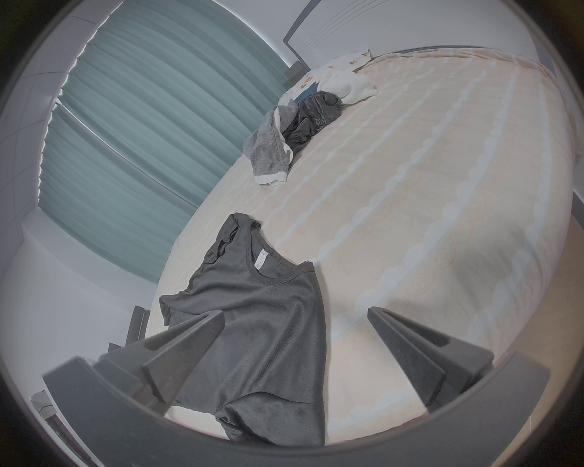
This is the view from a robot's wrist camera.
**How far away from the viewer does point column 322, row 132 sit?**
37.0 centimeters

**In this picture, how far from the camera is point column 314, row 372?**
11.2 centimeters

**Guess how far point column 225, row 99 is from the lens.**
109.5 centimeters

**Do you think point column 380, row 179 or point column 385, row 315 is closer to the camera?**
point column 385, row 315

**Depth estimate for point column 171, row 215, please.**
155.7 centimeters

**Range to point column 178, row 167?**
130.6 centimeters

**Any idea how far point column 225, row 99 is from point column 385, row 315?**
175.4 centimeters

